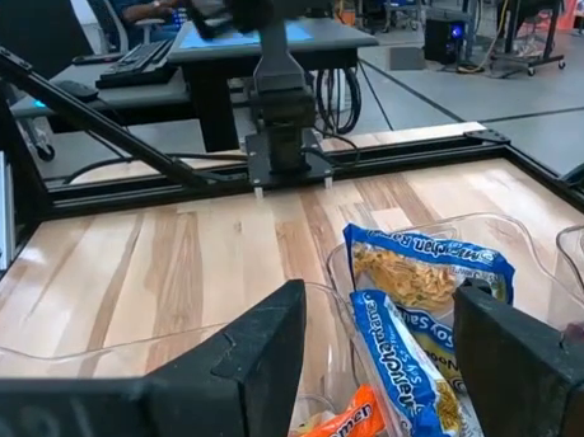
how much do i slide the jaws over and up or down so they're lined up on the orange packet
Roughly is fine. 0 inches left, 4 inches down
Guess how far the orange packet is from the lens. Roughly is fine. 8 inches
